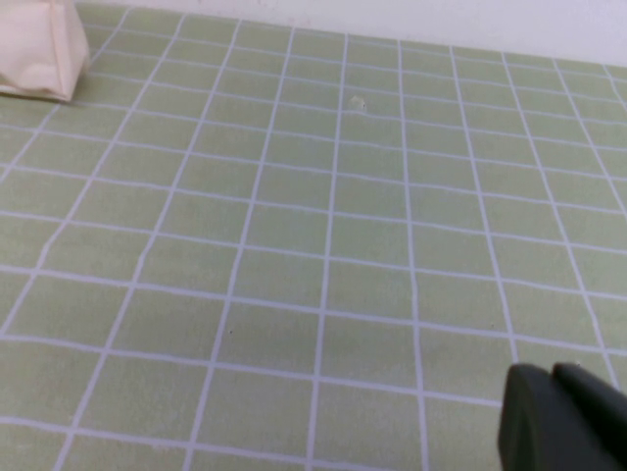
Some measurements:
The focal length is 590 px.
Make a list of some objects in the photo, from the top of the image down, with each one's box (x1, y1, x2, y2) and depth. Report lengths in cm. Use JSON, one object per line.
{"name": "beige fabric bag", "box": [0, 0, 89, 101], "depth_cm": 35.3}
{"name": "small clear plastic object", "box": [349, 95, 367, 113], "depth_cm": 43.0}

